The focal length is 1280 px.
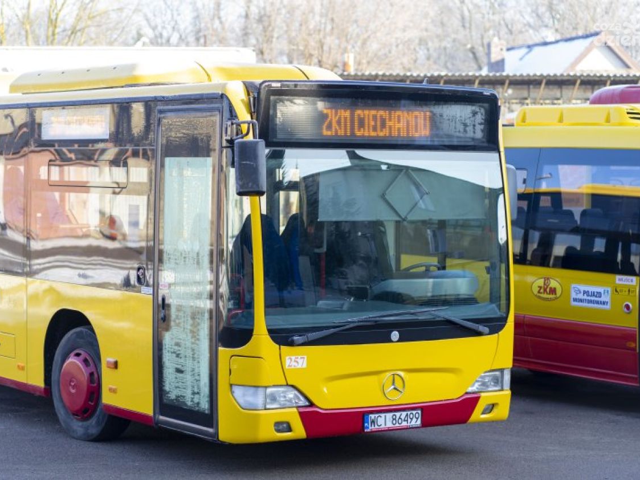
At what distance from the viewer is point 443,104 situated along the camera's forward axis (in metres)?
8.69

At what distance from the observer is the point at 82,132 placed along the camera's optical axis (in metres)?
9.58

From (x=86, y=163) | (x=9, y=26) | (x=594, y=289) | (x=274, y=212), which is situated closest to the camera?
(x=274, y=212)

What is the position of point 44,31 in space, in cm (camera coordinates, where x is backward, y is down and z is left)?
(-6322, -1032, 1363)

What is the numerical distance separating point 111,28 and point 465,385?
4950cm

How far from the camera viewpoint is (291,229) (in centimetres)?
805

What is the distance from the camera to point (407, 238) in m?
8.42

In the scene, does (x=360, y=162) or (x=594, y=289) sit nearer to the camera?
(x=360, y=162)

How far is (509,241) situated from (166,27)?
62.7 meters

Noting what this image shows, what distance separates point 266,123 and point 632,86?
7.42 metres

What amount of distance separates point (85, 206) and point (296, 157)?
212 centimetres

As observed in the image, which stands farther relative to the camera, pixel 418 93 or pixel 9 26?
pixel 9 26

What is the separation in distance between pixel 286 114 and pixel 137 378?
7.15 ft

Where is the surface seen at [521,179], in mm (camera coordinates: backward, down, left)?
(-12518, -592, -1962)

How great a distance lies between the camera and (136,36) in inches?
2752

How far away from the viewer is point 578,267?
463 inches

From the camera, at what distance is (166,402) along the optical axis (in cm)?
858

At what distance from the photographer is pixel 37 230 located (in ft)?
33.1

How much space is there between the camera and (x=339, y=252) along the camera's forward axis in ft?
26.9

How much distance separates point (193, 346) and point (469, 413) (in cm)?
193

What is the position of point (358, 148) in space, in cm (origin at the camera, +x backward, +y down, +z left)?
(-832, -59, -25)

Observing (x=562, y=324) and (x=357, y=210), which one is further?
(x=562, y=324)

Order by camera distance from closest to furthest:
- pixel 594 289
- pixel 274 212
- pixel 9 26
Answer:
1. pixel 274 212
2. pixel 594 289
3. pixel 9 26
